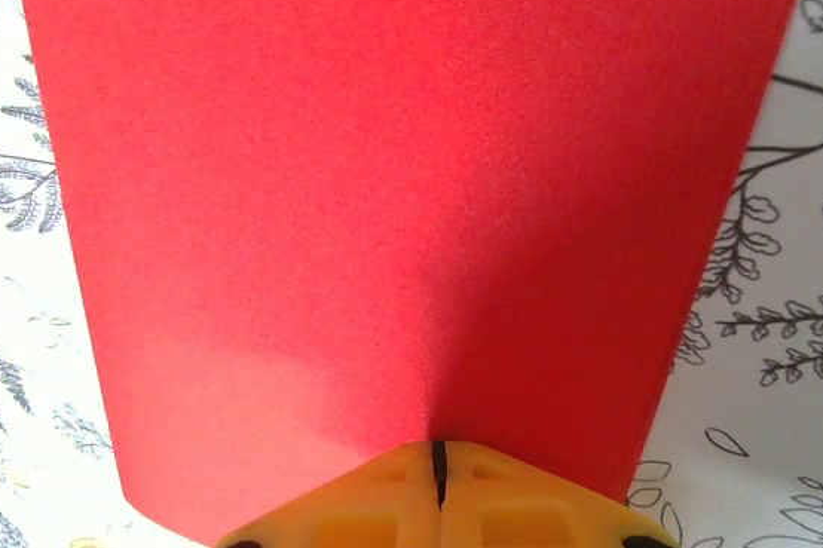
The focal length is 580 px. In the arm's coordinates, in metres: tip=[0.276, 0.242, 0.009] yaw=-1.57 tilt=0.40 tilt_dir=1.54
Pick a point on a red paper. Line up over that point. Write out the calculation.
Red paper: at (401, 153)
Spot straight below the gripper: (442, 468)
Error right in the picture ≈ -0.004 m
Error up in the picture ≈ 0.052 m
Picture right, in the arm's axes = (cos(yaw), sin(yaw)) = (cos(-1.57), sin(-1.57)) = (0.001, -1.000)
Picture up, in the arm's axes = (-sin(yaw), cos(yaw)) = (1.000, 0.001)
Move = error right · picture right + error up · picture up = -0.004 · (0.001, -1.000) + 0.052 · (1.000, 0.001) = (0.052, 0.004) m
Target = tip + move = (0.276, 0.242) + (0.052, 0.004) = (0.328, 0.246) m
Distance to move = √(0.052² + 0.004²) = 0.052 m
Lined up before moving (within 0.02 m)? 0.052 ≥ 0.02, so no
